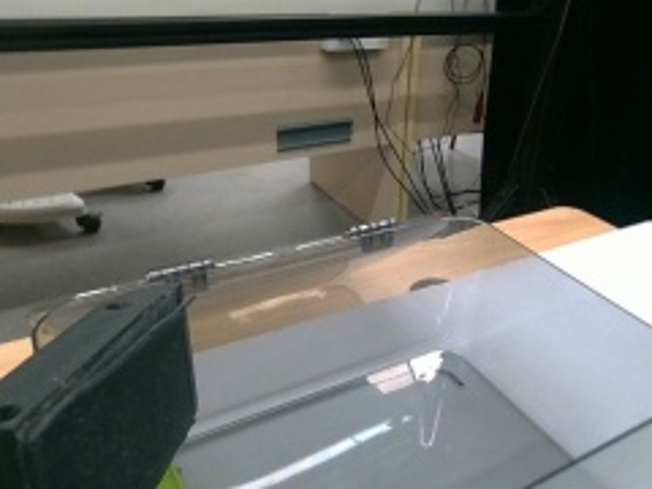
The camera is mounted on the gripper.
Prompt: Is the camera more than 1.4 m away from the spot at (x=463, y=145)? (Y/N)
Response: Y.

Prompt: Is the camera more than 2.1 m away from the spot at (x=514, y=61)? (Y/N)
Response: N.

Prompt: Is the camera more than 3 m away from the spot at (x=615, y=74)? (Y/N)
Response: N.

Prompt: Is the camera more than 0.7 m away from the spot at (x=74, y=1)? (Y/N)
Response: Y.

Prompt: Is the camera more than 0.13 m away from the spot at (x=626, y=384)? (Y/N)
Response: Y.

Prompt: Is the camera more than 0.6 m away from the spot at (x=167, y=164)? (Y/N)
Response: Y.

Prompt: For this image, determine the depth of the spot at (x=278, y=436). (Unit: m) Just the number.
Response: 0.32

